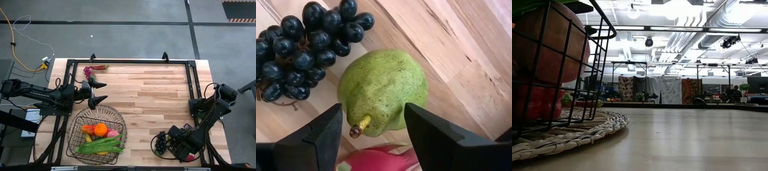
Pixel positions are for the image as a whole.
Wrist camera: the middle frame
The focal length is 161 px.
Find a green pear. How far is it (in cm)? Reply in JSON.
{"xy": [383, 89], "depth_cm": 10.7}
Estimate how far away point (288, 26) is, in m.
0.129
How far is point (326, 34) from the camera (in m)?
0.133
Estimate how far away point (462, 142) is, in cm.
5.7
